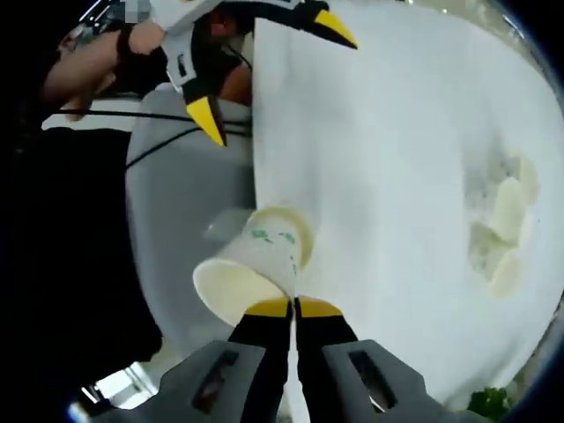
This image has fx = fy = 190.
In this image, the depth of the spot at pixel x=434, y=230 is roughly 20.1 centimetres.
Seen from the camera, the spot at pixel x=428, y=94 lies at a depth of 17.8 centimetres.
Looking through the camera, the spot at pixel x=395, y=206 is about 21.7 centimetres away.
The real-world distance between the spot at pixel x=349, y=265 and the spot at pixel x=422, y=86 is approximately 29.6 centimetres.
In camera coordinates, the spot at pixel x=325, y=204 has a depth of 24.3 centimetres.
The image puts the spot at pixel x=422, y=86 at a depth of 17.9 centimetres.
